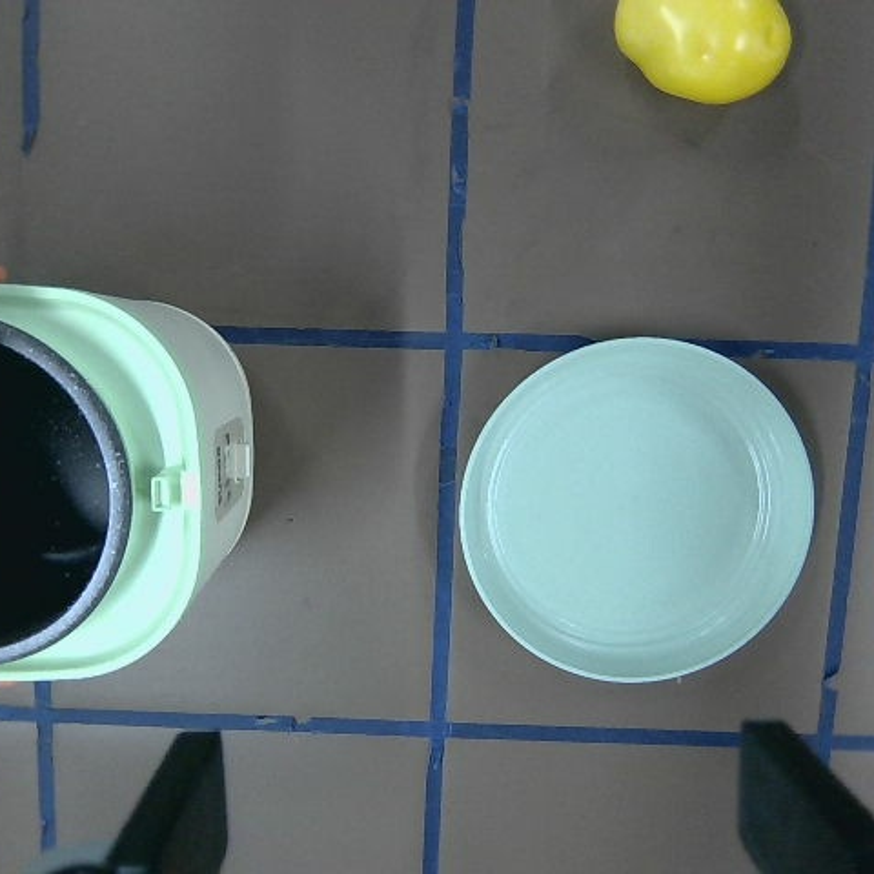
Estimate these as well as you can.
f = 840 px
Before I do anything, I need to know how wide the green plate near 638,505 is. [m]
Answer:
0.202 metres
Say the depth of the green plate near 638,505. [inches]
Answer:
19.5 inches
